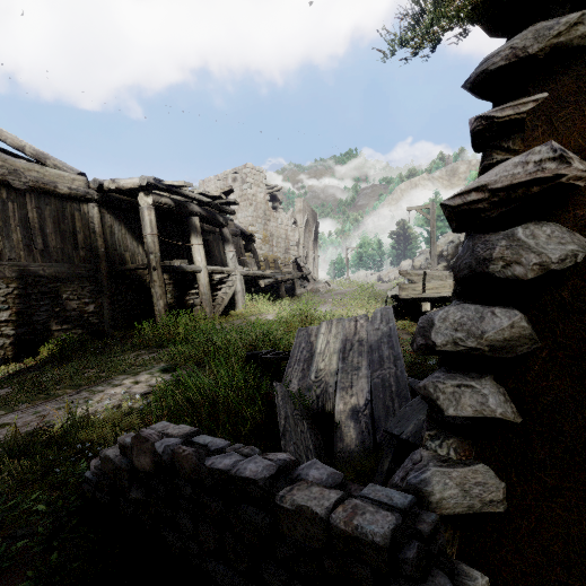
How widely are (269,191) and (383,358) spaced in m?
31.2

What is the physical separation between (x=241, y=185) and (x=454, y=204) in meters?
28.9

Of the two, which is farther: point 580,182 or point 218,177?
point 218,177

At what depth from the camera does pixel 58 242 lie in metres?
10.7

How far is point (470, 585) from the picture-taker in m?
1.04

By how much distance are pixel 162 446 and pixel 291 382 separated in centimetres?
252

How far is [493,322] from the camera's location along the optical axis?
119cm

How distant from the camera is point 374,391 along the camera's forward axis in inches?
143

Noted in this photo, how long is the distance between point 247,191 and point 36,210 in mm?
19202

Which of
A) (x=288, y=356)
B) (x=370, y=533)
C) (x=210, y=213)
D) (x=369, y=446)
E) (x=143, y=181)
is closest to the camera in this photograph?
(x=370, y=533)

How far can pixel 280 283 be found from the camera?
19826 mm

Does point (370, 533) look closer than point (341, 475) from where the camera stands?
Yes

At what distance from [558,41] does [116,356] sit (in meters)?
8.56

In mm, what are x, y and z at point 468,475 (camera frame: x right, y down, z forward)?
(615, 645, 1246)

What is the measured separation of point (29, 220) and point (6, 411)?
6.97 m

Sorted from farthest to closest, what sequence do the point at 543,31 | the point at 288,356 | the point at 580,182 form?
the point at 288,356, the point at 543,31, the point at 580,182

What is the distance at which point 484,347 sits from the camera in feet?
3.94

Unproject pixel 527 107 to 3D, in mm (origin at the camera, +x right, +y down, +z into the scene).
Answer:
(855, -670, 1367)

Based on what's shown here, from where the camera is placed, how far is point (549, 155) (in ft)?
3.85

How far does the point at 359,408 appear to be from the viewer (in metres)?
3.51

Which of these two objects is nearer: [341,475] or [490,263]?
[490,263]

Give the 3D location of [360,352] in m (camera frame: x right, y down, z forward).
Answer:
(0.81, 0.73, 4.32)

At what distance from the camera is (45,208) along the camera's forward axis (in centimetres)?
1051
